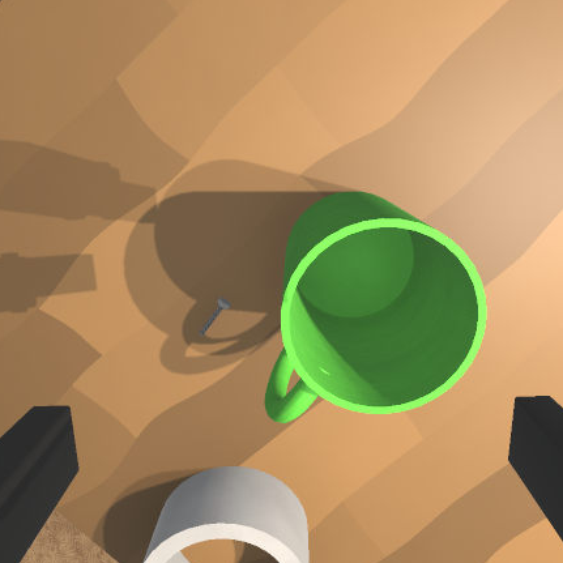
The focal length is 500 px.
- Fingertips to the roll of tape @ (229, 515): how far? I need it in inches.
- Measured from the fingertips, the roll of tape @ (229, 515) is 7.8 in away.
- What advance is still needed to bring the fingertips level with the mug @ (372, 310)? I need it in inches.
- Looking down the gripper's axis, the fingertips are behind the mug @ (372, 310) by 7.0 in.
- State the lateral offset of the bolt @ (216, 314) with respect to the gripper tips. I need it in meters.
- The left-right offset of the bolt @ (216, 314) with respect to the end effector is 0.044 m to the left.
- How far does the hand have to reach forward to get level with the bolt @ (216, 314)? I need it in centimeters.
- The along-axis distance from the fingertips to the bolt @ (216, 314) works out to 17.6 cm.
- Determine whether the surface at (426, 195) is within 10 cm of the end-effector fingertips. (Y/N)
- N
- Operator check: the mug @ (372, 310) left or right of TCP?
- The mug @ (372, 310) lies to the gripper's right.
